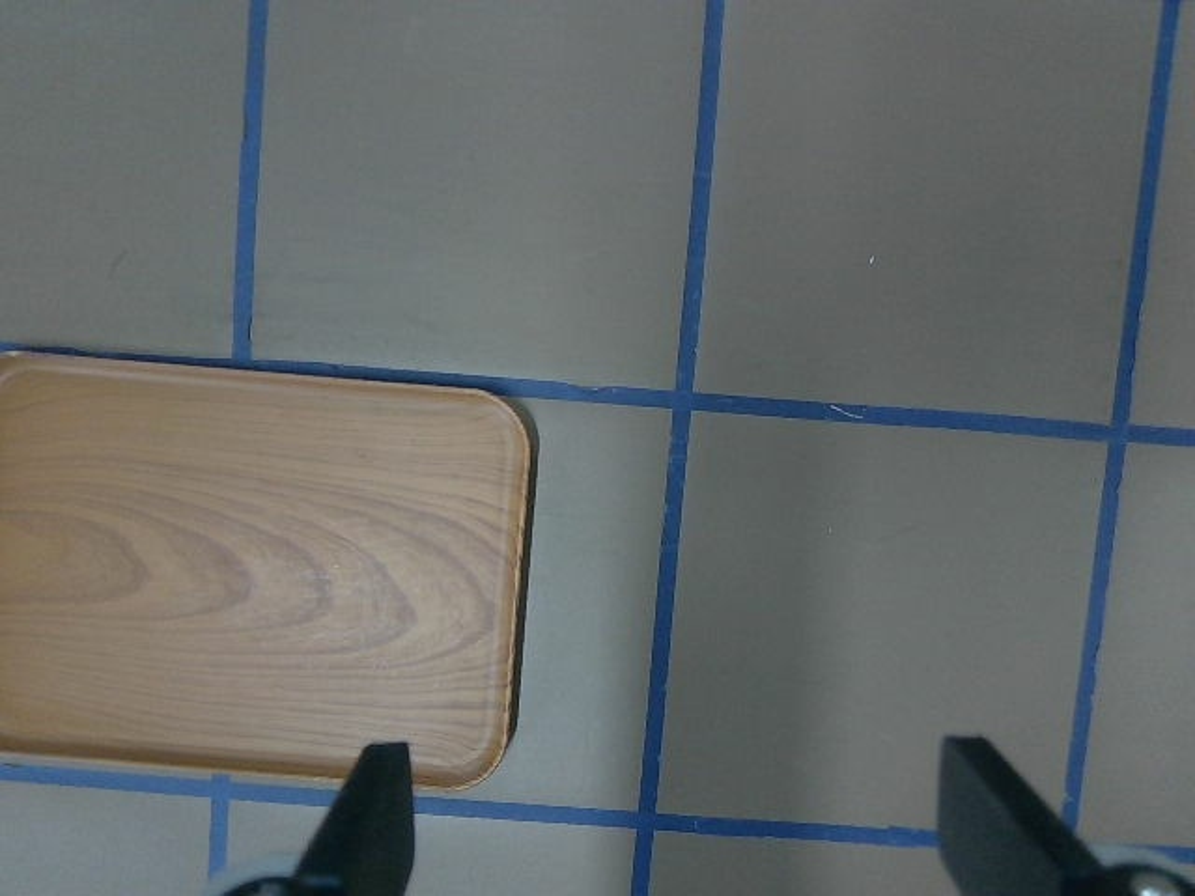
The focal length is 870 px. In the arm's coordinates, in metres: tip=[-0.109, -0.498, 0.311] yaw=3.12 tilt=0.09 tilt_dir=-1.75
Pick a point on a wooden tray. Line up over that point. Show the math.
Wooden tray: pixel (241, 572)
Where the gripper would land: (621, 538)
Error right in the picture ≈ -0.213 m
Error up in the picture ≈ -0.016 m
Picture right, in the arm's axes = (cos(yaw), sin(yaw)) = (cos(3.12), sin(3.12)) = (-1.000, 0.022)
Picture up, in the arm's axes = (-sin(yaw), cos(yaw)) = (-0.022, -1.000)
Move = error right × picture right + error up × picture up = -0.213 × (-1.000, 0.022) + (-0.016) × (-0.022, -1.000) = (0.213, 0.011) m
New position = tip + move = (-0.109, -0.498) + (0.213, 0.011) = (0.104, -0.487) m
Length of the move = √(0.213² + 0.011²) = 0.213 m
Lined up before the move (within 0.02 m)? 0.213 ≥ 0.02, so no
